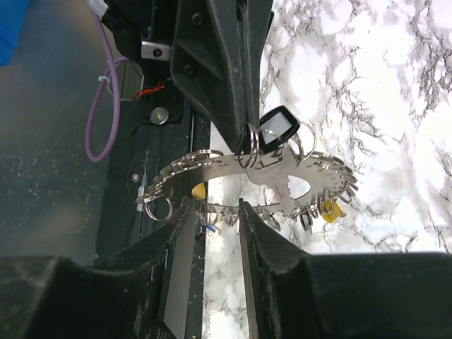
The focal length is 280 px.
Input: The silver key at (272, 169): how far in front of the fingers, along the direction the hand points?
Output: 0.014 metres or so.
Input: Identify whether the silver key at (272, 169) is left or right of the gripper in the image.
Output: Pretty sure it's right.
